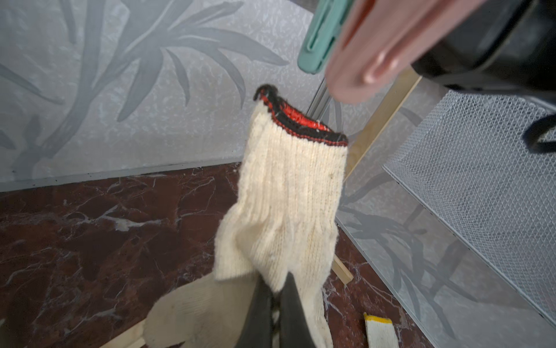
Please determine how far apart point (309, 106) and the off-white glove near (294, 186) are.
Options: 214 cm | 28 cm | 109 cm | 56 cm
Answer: 56 cm
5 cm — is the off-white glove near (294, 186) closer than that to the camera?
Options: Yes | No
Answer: No
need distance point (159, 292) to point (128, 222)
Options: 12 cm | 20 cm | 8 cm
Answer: 12 cm
